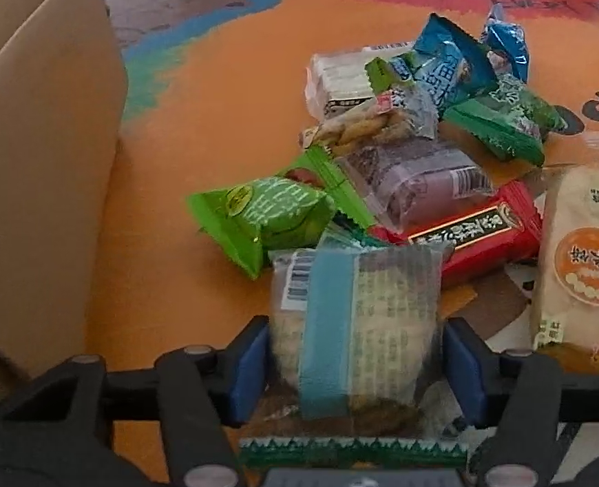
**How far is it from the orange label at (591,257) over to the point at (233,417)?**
11.5 cm.

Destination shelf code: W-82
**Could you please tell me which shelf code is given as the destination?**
The destination shelf code is W-82.

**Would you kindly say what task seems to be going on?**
Picking up wrapped packets

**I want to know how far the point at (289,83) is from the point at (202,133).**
6.7 cm.

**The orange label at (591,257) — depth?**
14.0 cm.

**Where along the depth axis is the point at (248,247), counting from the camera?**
17.2 cm.

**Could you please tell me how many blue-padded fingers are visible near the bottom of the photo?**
Two fingers

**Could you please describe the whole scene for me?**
A pile of small wrapped packets in green, blue, red and clear packaging sits on a colourful, mostly orange surface. Two dark gripper fingers with blue inner pads are at the bottom, on either side of a clear packet with a light blue band. Part of a brown box-like object can be seen on the left.

